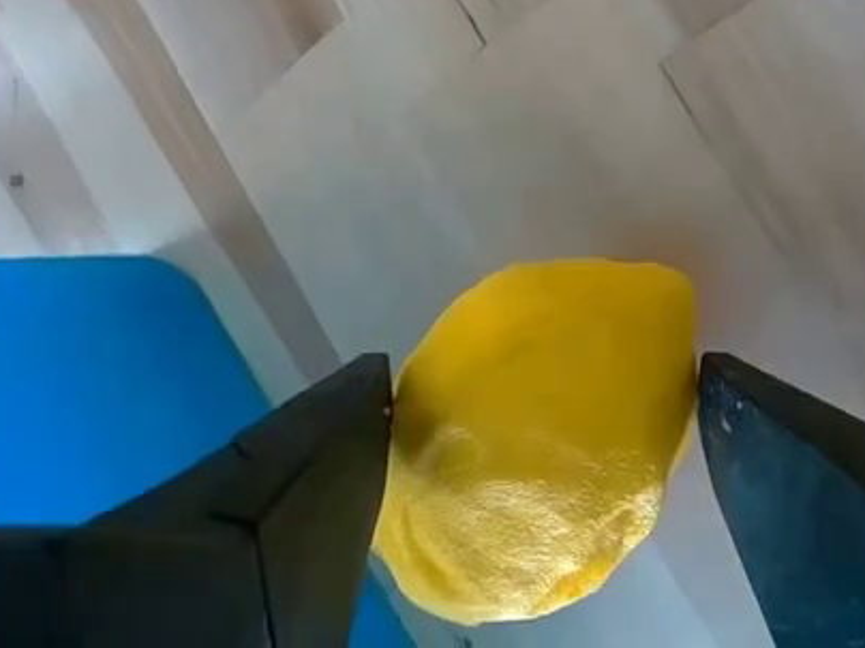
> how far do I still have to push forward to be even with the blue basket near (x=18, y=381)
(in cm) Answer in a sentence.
The approach depth from the fingertips to the blue basket near (x=18, y=381) is about 0.6 cm.
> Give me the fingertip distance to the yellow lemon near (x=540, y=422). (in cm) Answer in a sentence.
The distance from the fingertips to the yellow lemon near (x=540, y=422) is 1.6 cm.
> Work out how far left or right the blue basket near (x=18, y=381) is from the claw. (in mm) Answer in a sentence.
The left-right offset of the blue basket near (x=18, y=381) with respect to the end effector is 90 mm to the left.
